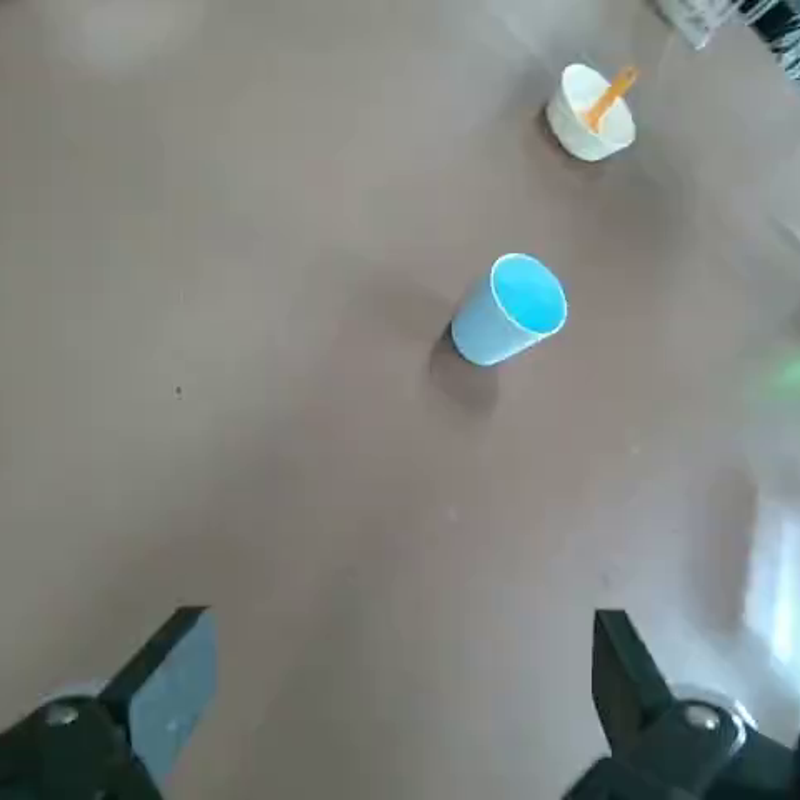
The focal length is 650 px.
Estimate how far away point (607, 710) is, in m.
0.125
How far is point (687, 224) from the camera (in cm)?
90.3
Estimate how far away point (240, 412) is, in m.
0.451
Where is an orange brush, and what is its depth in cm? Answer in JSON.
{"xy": [629, 75], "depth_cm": 77.2}
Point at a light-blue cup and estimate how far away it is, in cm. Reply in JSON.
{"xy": [495, 312], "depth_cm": 51.3}
